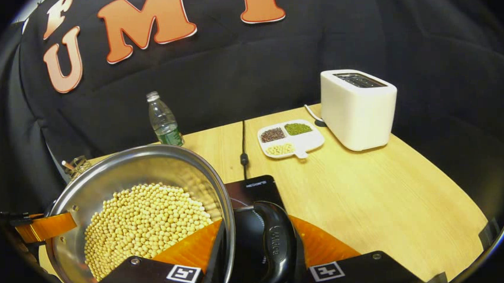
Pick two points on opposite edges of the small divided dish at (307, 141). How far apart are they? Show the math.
Physical size ~ 17.2 cm
Edges: (257, 139), (324, 139)
Apparent size = 324 - 257 = 67 px
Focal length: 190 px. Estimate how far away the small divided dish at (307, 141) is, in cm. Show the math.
Depth = focal length * physical size / apparent size = 190 * 17.2 / 67 = 48.8 cm
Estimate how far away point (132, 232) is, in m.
0.171
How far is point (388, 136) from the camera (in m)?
0.348
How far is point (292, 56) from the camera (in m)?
0.625
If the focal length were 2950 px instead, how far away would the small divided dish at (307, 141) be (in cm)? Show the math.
Depth = focal length * physical size / apparent size = 2950 * 17.2 / 67 = 757.3 cm
